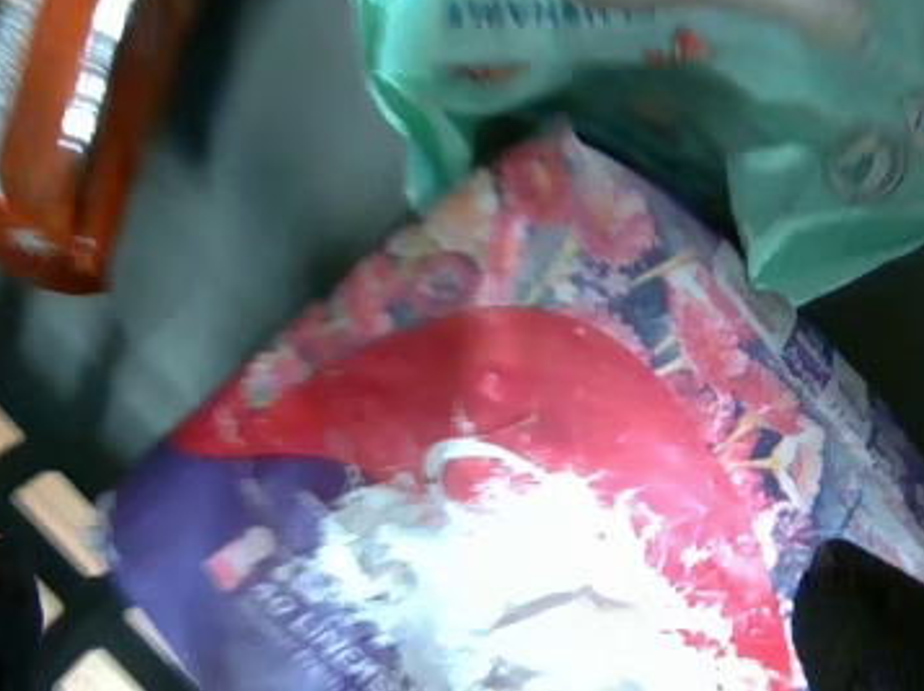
Could you work out the full three-part move from my fingertips to the green packet at <801, 58>? In mm, please.
=> 61 mm to the right / 47 mm up / 62 mm forward
